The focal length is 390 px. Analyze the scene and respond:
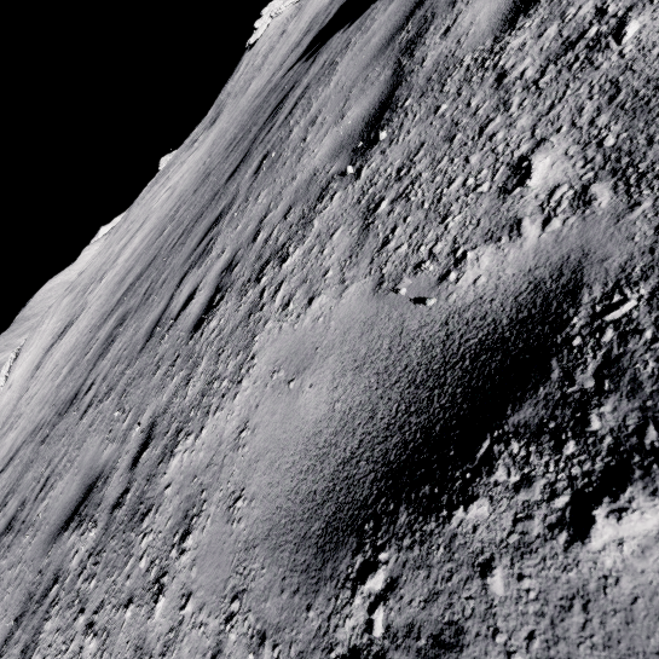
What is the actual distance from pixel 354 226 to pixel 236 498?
155 cm

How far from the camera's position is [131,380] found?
483cm

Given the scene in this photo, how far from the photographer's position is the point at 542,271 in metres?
1.14

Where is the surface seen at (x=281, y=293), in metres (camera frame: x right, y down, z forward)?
(-0.32, -0.24, 2.55)

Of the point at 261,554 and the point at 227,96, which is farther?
the point at 227,96

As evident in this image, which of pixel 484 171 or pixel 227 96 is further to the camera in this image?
pixel 227 96

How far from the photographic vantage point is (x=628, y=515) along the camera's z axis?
28.6 inches

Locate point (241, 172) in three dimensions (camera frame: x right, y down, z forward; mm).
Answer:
(-1555, -2752, 6836)

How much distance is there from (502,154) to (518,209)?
1.18ft

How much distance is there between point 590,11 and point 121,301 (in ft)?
37.3

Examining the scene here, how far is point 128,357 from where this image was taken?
585 centimetres

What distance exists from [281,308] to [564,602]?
1960mm

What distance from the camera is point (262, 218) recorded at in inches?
154

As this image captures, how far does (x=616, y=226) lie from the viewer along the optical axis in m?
1.05

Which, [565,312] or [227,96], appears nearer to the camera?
[565,312]

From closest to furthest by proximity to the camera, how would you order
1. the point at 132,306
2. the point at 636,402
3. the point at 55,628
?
the point at 636,402, the point at 55,628, the point at 132,306

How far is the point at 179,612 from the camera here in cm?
160

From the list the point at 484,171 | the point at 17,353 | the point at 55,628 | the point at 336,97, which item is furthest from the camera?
the point at 17,353

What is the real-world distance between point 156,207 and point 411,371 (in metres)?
26.3

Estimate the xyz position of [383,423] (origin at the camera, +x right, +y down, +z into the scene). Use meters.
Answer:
(0.18, 0.32, 1.29)

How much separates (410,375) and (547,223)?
632 millimetres

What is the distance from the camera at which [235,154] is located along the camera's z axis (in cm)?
997

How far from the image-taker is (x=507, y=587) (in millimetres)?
803
